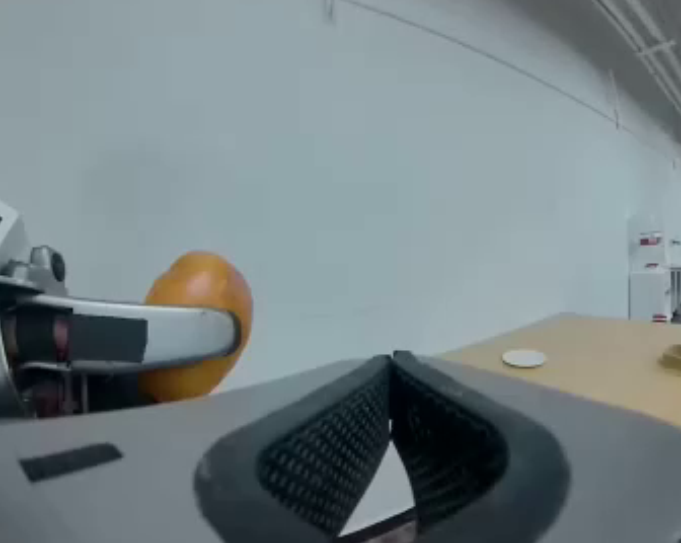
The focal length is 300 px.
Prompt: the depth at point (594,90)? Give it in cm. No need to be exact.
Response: 152 centimeters

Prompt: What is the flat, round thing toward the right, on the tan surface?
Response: A small white disc

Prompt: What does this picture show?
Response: A view over a gripper's closed dark fingertips, with another robotic gripper holding an orange, rounded object on the left and a tan table on the right.

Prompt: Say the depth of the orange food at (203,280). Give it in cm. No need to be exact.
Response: 18 centimeters

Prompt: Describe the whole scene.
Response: The camera looks out over a gripper with dark, textured fingertips that meet near the bottom centre. On the left, a second metal gripper holds a smooth orange object that looks like a fruit or vegetable, in front of a large pale wall. On the right is a tan tabletop with a white disc on it, and some white equipment stands in the background.

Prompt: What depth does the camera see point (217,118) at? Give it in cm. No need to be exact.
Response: 76 centimeters

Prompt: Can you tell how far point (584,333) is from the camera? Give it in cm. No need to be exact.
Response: 106 centimeters

